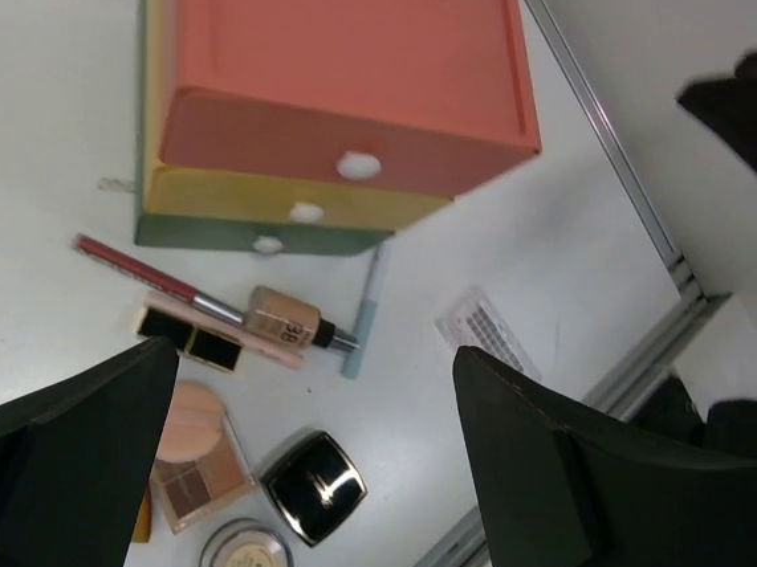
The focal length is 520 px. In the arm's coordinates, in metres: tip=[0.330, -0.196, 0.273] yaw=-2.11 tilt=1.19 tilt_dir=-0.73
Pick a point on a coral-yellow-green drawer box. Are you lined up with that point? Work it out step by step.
Coral-yellow-green drawer box: pixel (333, 92)
Where the gripper would land if it went straight down: (178, 401)
Gap right in the image ≈ 0.024 m
Gap up in the image ≈ 0.120 m
Image right, in the arm's axes = (cos(yaw), sin(yaw)) = (cos(-2.11), sin(-2.11)) = (-0.513, -0.858)
Image up, in the arm's axes = (-sin(yaw), cos(yaw)) = (0.858, -0.513)
Move = gap right × image right + gap up × image up = 0.024 × (-0.513, -0.858) + 0.120 × (0.858, -0.513) = (0.091, -0.082) m
Target = tip + move = (0.330, -0.196) + (0.091, -0.082) = (0.421, -0.278) m
Length of the move = √(0.091² + (-0.082)²) = 0.122 m
Lined up (within 0.02 m)? 0.122 ≥ 0.02, so no
